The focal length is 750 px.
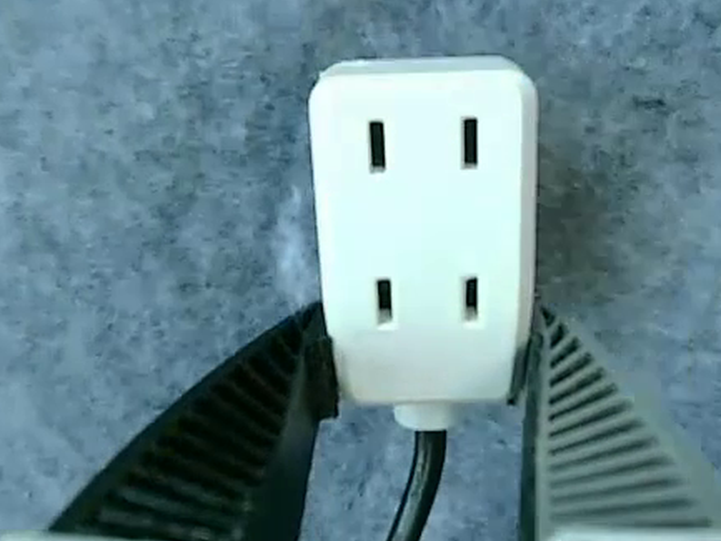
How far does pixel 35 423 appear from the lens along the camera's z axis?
17.4 centimetres

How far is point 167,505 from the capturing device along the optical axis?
3.50 inches

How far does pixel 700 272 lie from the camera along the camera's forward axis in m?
0.138

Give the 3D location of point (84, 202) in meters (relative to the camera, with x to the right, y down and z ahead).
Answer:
(-0.053, -0.013, 0.146)

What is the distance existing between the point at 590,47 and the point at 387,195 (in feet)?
0.150

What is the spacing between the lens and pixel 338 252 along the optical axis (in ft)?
0.369

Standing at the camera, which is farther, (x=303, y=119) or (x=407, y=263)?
(x=303, y=119)

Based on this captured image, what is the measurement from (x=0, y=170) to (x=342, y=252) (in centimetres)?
7.5

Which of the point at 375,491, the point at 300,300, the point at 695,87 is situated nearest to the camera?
the point at 695,87

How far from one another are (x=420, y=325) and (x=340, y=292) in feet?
0.044

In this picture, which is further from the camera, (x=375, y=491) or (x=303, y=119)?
(x=375, y=491)

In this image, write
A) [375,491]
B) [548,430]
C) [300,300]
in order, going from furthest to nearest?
[375,491] → [300,300] → [548,430]

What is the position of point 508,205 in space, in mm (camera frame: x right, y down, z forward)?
(21, -9, 107)

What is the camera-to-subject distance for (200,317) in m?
0.156

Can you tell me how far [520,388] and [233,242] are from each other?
62 millimetres

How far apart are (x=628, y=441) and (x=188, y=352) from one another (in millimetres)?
96

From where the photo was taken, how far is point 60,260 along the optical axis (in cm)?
15.3

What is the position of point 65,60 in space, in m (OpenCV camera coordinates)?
(-0.052, -0.037, 0.134)

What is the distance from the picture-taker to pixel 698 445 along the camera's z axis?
157mm

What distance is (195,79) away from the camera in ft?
0.435

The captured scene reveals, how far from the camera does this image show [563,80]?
12.5 cm
